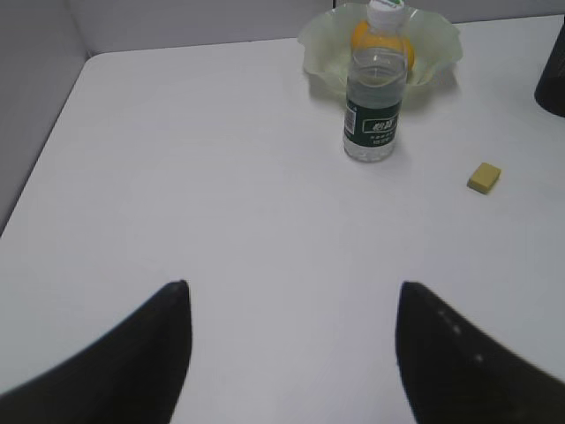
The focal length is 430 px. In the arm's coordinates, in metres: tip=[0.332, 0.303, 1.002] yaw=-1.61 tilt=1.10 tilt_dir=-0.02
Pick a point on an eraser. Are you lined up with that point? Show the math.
Eraser: pixel (485, 177)
Going straight down, the gripper lands: below the image
Gap right in the image: about 0.200 m
Gap up in the image: about 0.263 m
Image right, in the arm's axes = (cos(yaw), sin(yaw)) = (cos(-1.61), sin(-1.61)) = (-0.039, -0.999)
Image up, in the arm's axes = (-sin(yaw), cos(yaw)) = (0.999, -0.039)
Move = gap right * image right + gap up * image up = 0.200 * (-0.039, -0.999) + 0.263 * (0.999, -0.039) = (0.255, -0.210) m
Target = tip + move = (0.332, 0.303) + (0.255, -0.210) = (0.587, 0.093) m
Distance to move = sqrt(0.255^2 + (-0.210)^2) = 0.330 m
Lined up (within 0.02 m)? 0.330 >= 0.02, so no
